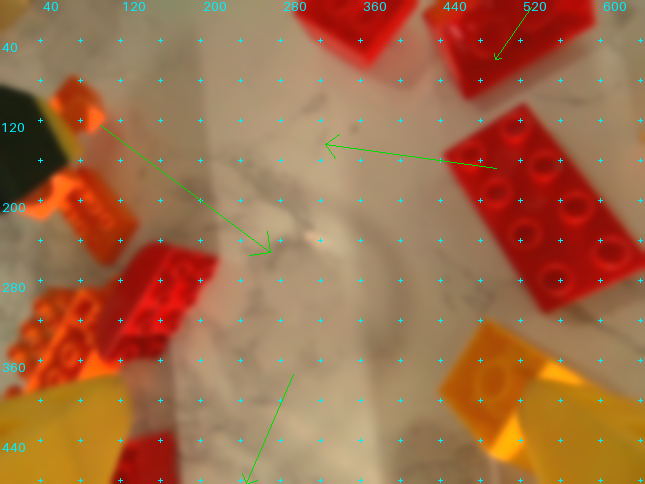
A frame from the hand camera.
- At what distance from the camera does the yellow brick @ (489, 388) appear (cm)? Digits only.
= 12.2
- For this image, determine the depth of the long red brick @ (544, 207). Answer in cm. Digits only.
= 12.2
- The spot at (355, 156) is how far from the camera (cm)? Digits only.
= 17.8
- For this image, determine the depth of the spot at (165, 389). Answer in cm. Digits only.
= 20.1
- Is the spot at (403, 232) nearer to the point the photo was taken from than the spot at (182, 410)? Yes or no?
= yes
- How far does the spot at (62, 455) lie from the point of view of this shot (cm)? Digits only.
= 7.1
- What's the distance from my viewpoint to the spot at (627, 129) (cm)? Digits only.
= 13.5
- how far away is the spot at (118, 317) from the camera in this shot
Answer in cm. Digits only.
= 17.9
